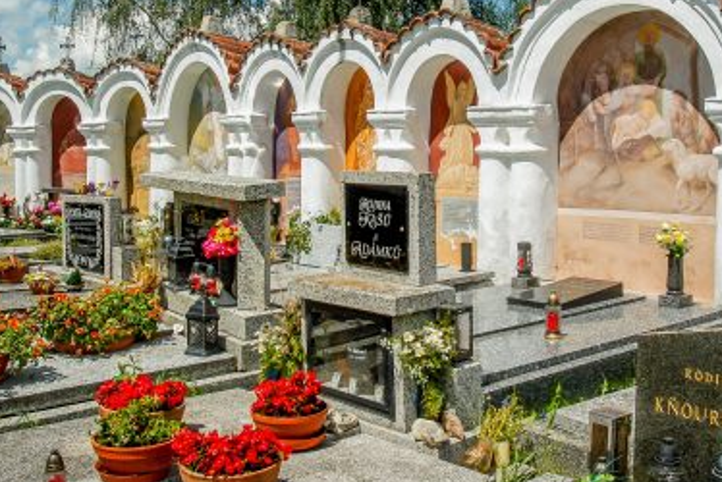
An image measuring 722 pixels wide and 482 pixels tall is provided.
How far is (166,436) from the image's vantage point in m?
7.03

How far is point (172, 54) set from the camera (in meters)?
21.0

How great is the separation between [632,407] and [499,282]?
22.6 feet

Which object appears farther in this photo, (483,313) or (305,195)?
(305,195)

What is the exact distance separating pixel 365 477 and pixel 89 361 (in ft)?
14.9

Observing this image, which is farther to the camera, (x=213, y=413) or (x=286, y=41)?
(x=286, y=41)

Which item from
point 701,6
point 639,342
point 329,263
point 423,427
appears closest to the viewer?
point 639,342

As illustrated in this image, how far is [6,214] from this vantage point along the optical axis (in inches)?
986

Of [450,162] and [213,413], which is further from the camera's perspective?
[450,162]

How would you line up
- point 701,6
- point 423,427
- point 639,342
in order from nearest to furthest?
point 639,342 < point 423,427 < point 701,6

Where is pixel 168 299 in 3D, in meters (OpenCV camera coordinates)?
(-2.73, 0.83, 12.70)

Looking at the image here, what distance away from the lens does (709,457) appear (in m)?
6.12

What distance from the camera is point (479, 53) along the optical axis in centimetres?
1501

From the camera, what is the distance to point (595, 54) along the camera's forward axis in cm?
1428

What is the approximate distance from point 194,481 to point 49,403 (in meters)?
3.31

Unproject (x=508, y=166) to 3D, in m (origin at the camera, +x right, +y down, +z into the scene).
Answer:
(2.54, -1.28, 14.95)

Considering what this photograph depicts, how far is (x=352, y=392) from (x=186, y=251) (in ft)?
15.5

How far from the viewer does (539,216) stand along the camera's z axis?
48.4 ft

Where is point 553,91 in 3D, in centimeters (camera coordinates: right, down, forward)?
(326, -254, 1468)

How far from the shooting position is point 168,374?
977 centimetres

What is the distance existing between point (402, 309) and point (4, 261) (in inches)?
383

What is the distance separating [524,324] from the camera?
11748mm

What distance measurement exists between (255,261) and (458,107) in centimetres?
708
